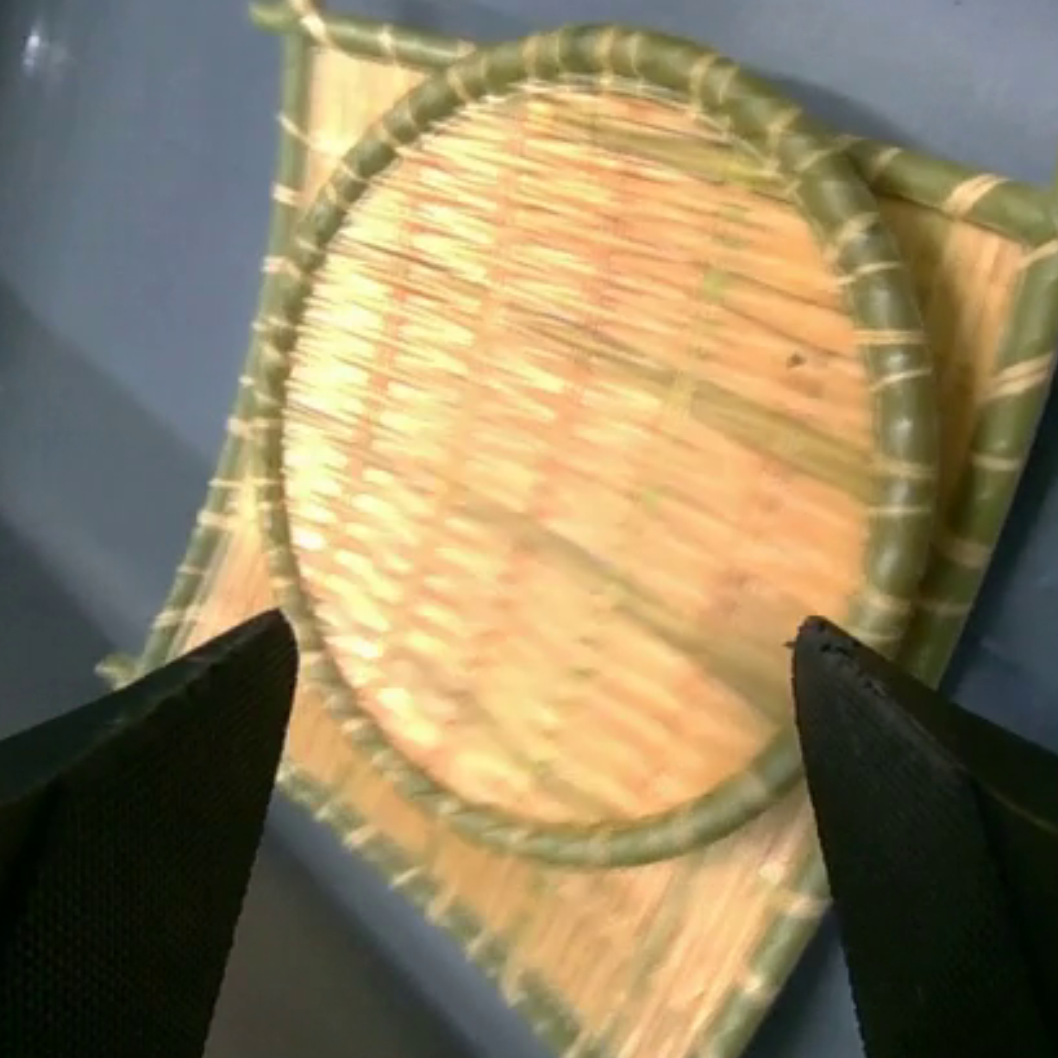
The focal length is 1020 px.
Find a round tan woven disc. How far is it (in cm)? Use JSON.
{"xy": [585, 435], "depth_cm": 23.1}
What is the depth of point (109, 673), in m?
0.328
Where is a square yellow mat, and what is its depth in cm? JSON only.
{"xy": [1004, 384], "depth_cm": 16.9}
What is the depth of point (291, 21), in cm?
25.2
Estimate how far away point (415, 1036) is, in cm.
25.9
